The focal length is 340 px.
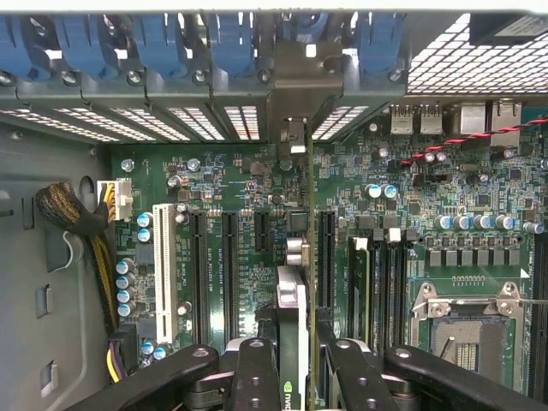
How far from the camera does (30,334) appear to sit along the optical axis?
0.150 meters

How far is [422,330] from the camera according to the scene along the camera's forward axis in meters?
0.223

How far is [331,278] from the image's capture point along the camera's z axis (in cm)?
21.8

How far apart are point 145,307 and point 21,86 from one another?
6.04 inches

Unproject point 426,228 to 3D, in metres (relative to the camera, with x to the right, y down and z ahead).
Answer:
(0.101, 0.012, 0.220)

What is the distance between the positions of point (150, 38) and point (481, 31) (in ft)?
0.283

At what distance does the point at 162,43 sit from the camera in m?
0.090

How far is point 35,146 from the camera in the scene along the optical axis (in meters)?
0.153

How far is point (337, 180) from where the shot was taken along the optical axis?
21.7cm

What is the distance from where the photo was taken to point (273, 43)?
102 mm

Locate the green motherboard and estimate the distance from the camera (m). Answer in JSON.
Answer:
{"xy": [245, 170], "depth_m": 0.216}

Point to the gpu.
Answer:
[292,300]

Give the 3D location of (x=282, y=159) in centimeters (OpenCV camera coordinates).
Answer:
(0.6, -3.2, 21.4)

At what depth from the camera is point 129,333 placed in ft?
0.690

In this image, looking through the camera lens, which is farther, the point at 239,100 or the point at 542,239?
the point at 542,239

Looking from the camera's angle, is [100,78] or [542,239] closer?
[100,78]

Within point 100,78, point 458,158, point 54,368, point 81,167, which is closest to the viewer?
point 100,78

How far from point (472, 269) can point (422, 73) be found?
14.0 cm

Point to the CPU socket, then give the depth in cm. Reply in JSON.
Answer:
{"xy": [466, 322], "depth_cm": 22.2}
